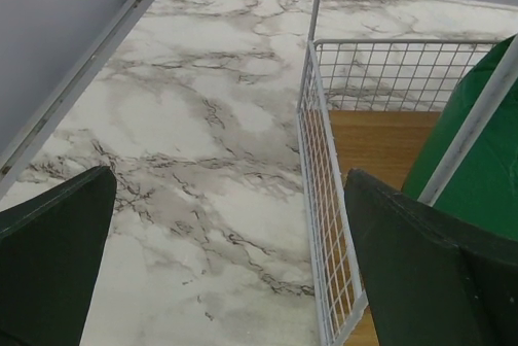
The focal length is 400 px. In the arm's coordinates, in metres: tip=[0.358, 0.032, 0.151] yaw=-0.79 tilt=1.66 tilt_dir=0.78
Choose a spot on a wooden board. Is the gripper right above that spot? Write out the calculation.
Wooden board: at (376, 142)
Going straight down, the gripper lands at: (227, 317)
Error right in the image ≈ 0.118 m
Error up in the image ≈ 0.131 m
Image right, in the arm's axes = (cos(yaw), sin(yaw)) = (cos(-0.79), sin(-0.79)) = (0.704, -0.710)
Image up, in the arm's axes = (-sin(yaw), cos(yaw)) = (0.710, 0.704)
Move = error right * image right + error up * image up = 0.118 * (0.704, -0.710) + 0.131 * (0.710, 0.704) = (0.176, 0.008) m
New position = tip + move = (0.358, 0.032) + (0.176, 0.008) = (0.534, 0.040) m
Length of the move = sqrt(0.176^2 + 0.008^2) = 0.176 m
Lined up (within 0.02 m)? 0.176 >= 0.02, so no
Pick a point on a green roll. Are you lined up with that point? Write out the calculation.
Green roll: at (507, 188)
Going straight down, the gripper lands at: (227, 317)
Error right in the image ≈ 0.123 m
Error up in the image ≈ 0.012 m
Image right, in the arm's axes = (cos(yaw), sin(yaw)) = (cos(-0.79), sin(-0.79)) = (0.704, -0.710)
Image up, in the arm's axes = (-sin(yaw), cos(yaw)) = (0.710, 0.704)
Move = error right * image right + error up * image up = 0.123 * (0.704, -0.710) + 0.012 * (0.710, 0.704) = (0.095, -0.079) m
New position = tip + move = (0.358, 0.032) + (0.095, -0.079) = (0.453, -0.047) m
Length of the move = sqrt(0.095^2 + (-0.079)^2) = 0.124 m
Lined up (within 0.02 m)? 0.124 >= 0.02, so no
